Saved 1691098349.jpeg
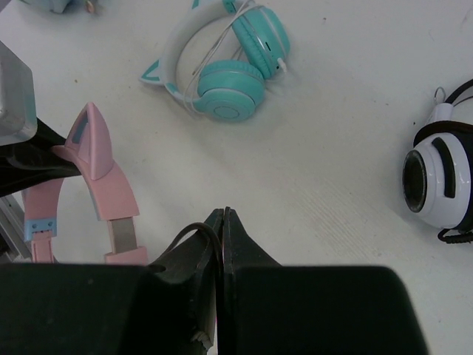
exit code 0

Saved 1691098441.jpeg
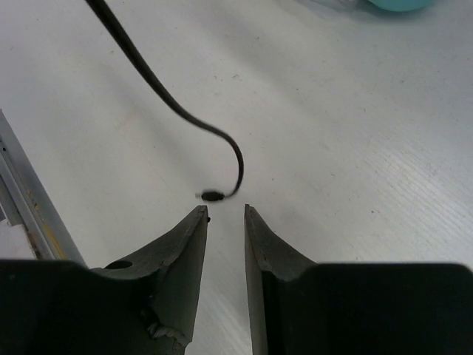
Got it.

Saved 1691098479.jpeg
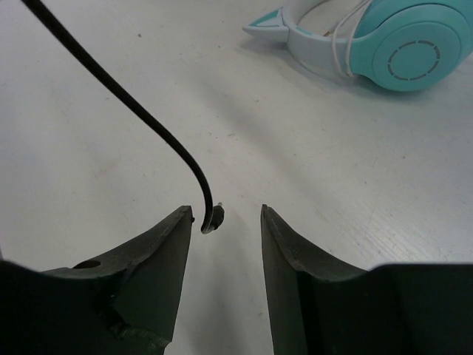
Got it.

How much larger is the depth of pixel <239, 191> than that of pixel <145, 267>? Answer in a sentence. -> The camera's distance to pixel <239, 191> is greater than its distance to pixel <145, 267> by 14.8 cm.
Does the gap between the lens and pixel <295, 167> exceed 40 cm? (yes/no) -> no
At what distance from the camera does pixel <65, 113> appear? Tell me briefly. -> Pixel <65, 113> is at a depth of 29.3 cm.
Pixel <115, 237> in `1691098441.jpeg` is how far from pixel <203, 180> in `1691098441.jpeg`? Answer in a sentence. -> The 3D distance between pixel <203, 180> in `1691098441.jpeg` and pixel <115, 237> in `1691098441.jpeg` comes to 8.7 cm.
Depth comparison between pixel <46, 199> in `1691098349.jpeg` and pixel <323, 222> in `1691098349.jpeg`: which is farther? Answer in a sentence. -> Measured from the camera, the farther of pixel <46, 199> in `1691098349.jpeg` and pixel <323, 222> in `1691098349.jpeg` is pixel <323, 222> in `1691098349.jpeg`.
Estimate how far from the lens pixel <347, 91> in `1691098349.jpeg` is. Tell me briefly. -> From the lens, pixel <347, 91> in `1691098349.jpeg` is about 38.3 cm away.
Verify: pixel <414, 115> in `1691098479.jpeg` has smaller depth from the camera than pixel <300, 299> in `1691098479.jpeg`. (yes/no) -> no
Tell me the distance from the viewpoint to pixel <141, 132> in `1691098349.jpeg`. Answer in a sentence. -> The estimated depth of pixel <141, 132> in `1691098349.jpeg` from the camera is 44.1 cm.
